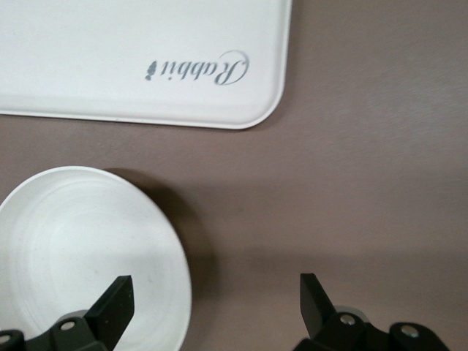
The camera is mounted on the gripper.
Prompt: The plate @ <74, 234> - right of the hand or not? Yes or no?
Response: No.

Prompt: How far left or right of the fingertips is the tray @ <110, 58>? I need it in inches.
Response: Left: 3.8 in.

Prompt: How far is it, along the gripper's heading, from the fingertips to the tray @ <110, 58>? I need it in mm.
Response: Roughly 97 mm.

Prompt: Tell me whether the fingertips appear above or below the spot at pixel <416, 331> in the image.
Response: Above.

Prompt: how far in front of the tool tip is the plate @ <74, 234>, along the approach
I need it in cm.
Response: Roughly 9.4 cm.

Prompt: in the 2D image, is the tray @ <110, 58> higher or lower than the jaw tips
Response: Higher.

